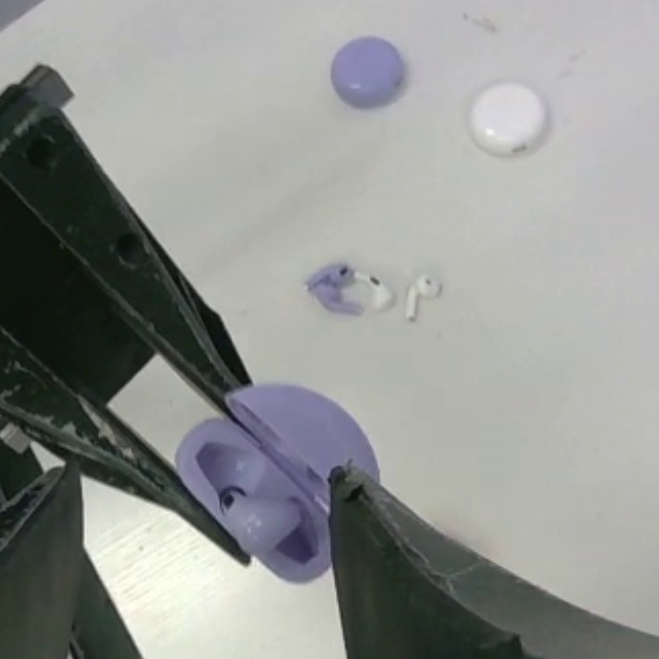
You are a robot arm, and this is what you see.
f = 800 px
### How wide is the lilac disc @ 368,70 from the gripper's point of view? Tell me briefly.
5.1 cm or so.

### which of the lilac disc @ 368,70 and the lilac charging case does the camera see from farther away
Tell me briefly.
The lilac disc, I'd say.

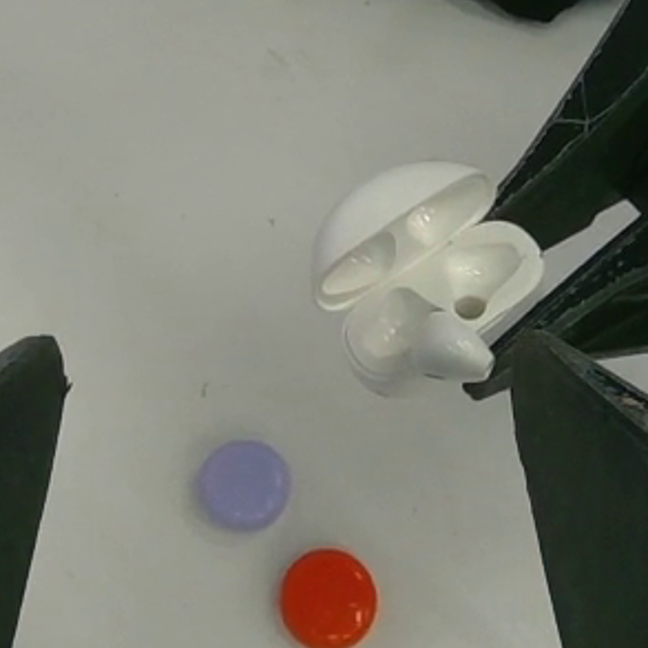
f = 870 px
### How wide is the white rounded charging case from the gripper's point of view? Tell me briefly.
4.4 cm or so.

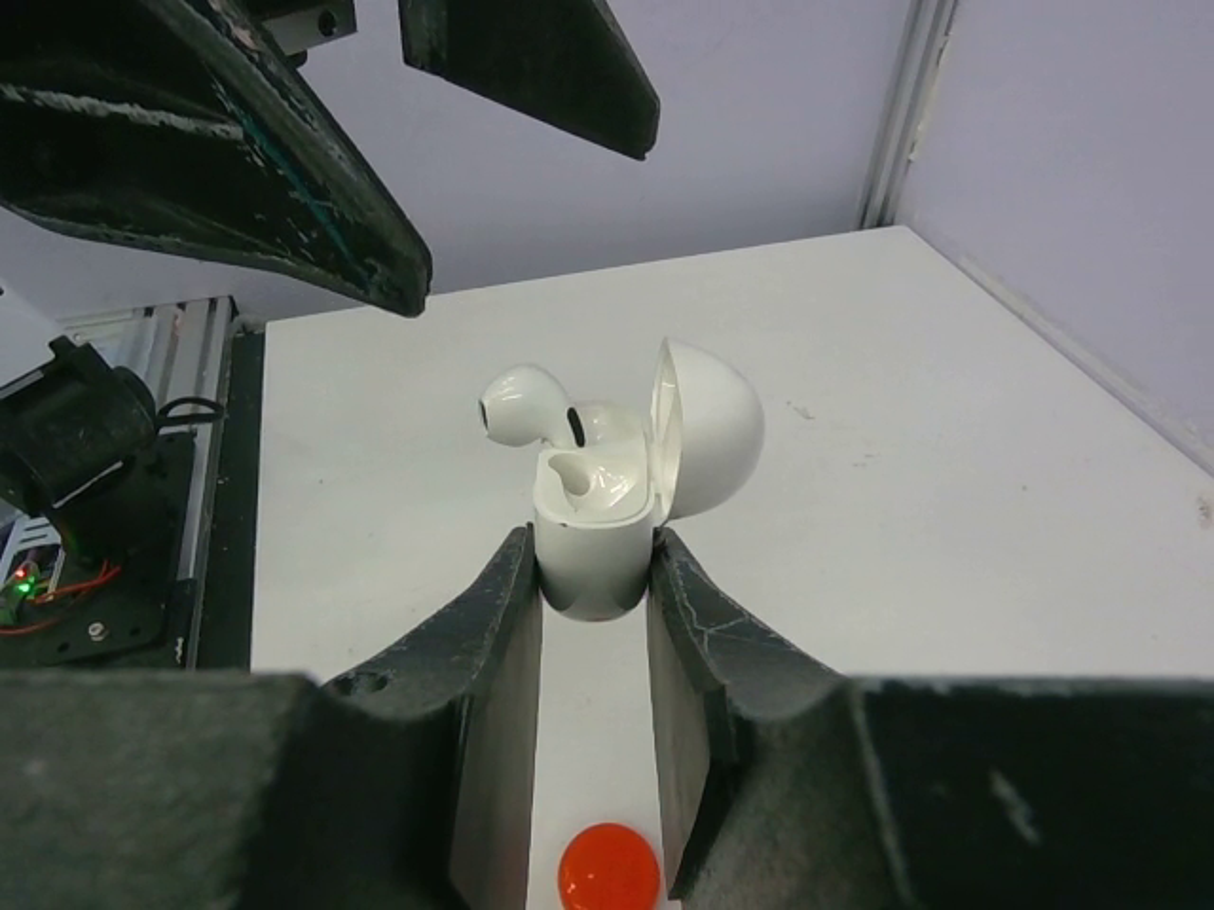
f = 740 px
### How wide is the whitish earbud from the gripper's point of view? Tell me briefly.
1.8 cm or so.

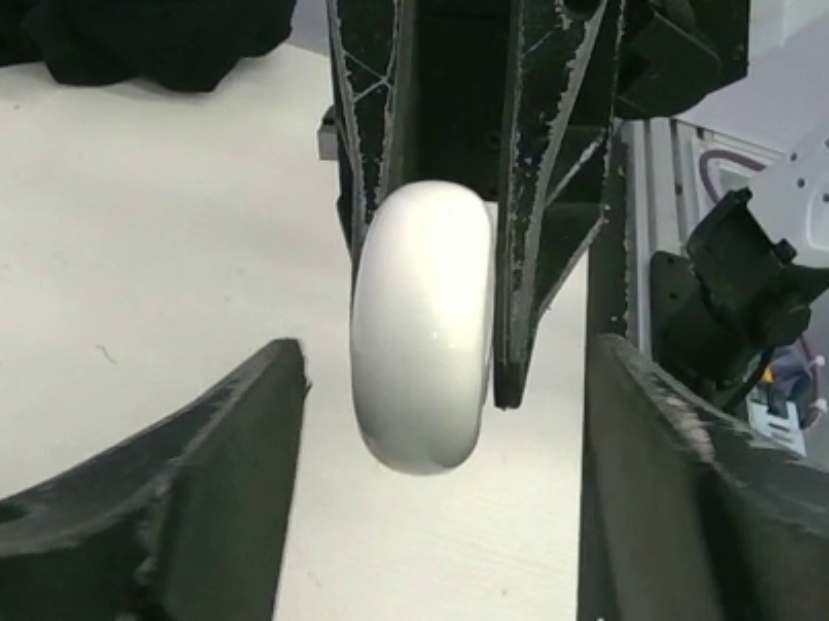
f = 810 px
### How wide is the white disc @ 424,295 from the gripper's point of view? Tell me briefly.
2.1 cm or so.

